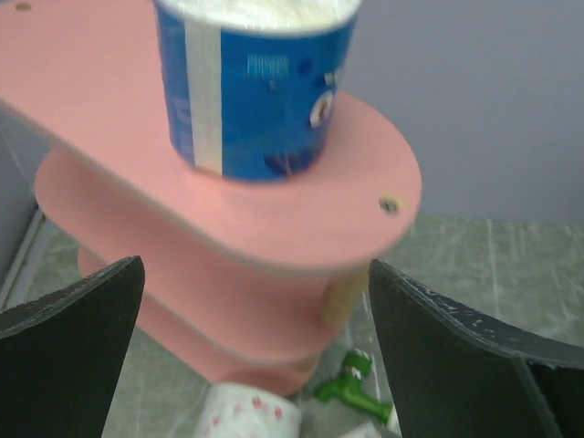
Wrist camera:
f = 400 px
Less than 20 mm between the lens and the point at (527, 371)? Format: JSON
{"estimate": false}
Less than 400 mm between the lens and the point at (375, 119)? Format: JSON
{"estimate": true}
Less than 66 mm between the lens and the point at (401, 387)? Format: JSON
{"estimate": false}
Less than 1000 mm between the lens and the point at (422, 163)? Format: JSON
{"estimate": true}
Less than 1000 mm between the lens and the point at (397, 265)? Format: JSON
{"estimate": true}
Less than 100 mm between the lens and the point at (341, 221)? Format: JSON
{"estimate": false}
